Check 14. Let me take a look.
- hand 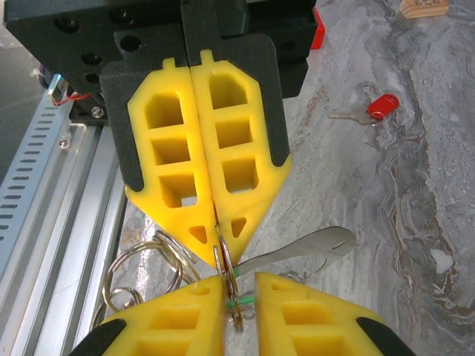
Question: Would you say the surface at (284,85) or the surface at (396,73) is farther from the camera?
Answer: surface at (396,73)

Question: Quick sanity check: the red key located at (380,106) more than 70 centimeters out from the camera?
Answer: Nope.

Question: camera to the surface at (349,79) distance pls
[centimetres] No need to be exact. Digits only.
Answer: 37

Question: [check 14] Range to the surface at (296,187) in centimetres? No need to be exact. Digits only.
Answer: 29

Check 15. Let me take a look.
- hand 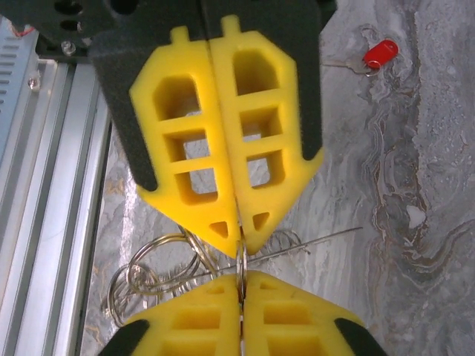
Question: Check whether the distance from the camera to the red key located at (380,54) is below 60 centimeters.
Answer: Yep.

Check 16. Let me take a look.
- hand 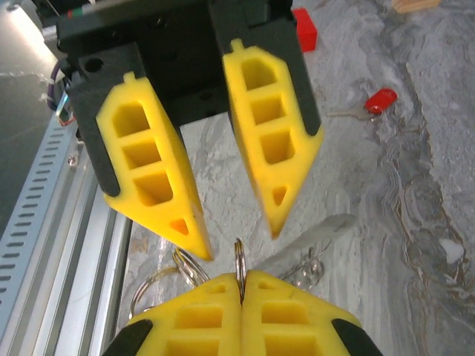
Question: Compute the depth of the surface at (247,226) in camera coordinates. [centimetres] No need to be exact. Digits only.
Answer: 28

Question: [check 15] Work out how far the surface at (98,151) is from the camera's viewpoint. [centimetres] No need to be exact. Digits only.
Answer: 28

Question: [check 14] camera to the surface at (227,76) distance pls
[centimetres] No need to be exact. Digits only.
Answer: 8

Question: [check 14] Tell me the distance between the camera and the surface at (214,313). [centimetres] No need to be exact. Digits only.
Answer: 7

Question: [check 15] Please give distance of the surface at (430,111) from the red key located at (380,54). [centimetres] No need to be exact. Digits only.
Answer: 8

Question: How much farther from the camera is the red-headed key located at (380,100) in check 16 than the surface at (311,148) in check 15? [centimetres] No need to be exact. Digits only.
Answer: 26

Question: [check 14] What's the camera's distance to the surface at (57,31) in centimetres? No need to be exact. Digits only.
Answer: 9

